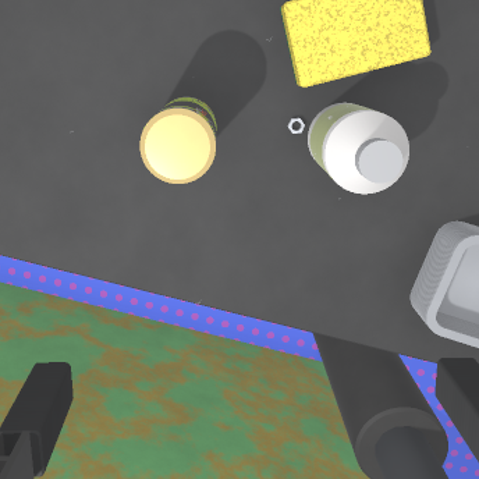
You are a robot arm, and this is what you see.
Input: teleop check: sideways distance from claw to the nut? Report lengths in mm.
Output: Right 70 millimetres.
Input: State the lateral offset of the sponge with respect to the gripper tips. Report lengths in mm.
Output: Right 106 millimetres.
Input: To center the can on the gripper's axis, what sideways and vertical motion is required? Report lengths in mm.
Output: Left 32 millimetres, up 26 millimetres.
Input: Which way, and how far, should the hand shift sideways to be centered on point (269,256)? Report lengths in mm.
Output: Right 46 millimetres.
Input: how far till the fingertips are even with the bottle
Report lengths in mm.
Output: Approx. 283 millimetres.
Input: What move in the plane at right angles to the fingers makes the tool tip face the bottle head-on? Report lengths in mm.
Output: Right 94 millimetres, up 20 millimetres.
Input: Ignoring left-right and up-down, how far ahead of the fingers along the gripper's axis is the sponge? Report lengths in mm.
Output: Approx. 364 millimetres.
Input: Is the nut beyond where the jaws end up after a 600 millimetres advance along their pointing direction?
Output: Nope.
